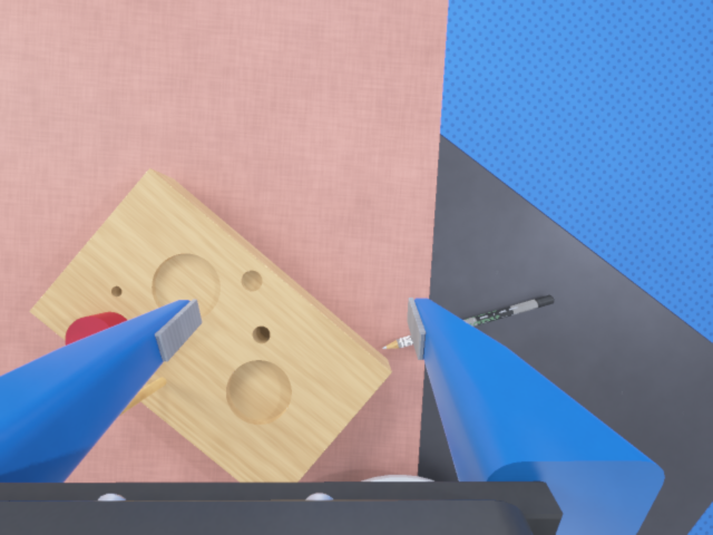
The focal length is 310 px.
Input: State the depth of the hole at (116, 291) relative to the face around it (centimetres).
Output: 0.7
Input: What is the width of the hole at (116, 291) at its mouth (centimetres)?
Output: 0.7
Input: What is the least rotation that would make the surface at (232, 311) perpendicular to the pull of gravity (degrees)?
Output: 0
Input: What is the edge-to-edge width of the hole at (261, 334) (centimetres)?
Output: 1.3
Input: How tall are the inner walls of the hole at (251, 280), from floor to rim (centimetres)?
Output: 0.4
